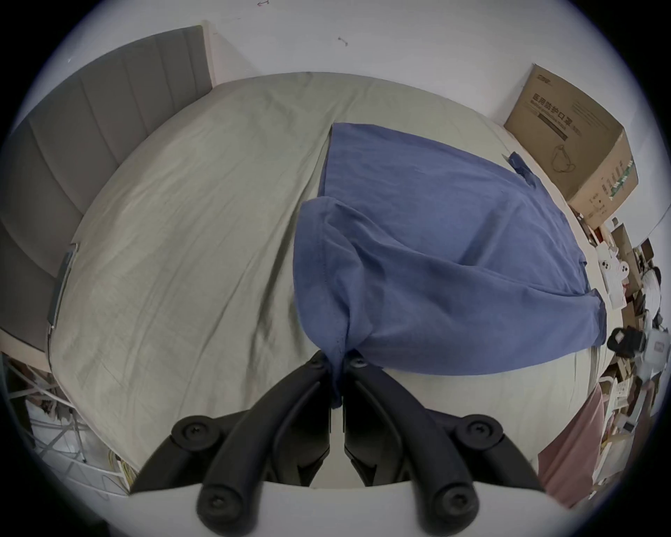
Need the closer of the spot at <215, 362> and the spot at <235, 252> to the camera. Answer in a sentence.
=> The spot at <215, 362> is the nearer one.
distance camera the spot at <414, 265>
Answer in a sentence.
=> The camera is 165 mm from the spot at <414, 265>.
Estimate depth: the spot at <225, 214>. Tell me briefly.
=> Close to 181 mm.
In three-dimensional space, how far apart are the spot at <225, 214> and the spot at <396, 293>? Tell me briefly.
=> Roughly 182 mm.
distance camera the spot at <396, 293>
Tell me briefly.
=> 154 mm.
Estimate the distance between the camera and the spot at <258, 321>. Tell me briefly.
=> Approximately 139 mm.
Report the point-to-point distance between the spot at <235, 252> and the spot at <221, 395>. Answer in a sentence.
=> My estimate is 119 mm.
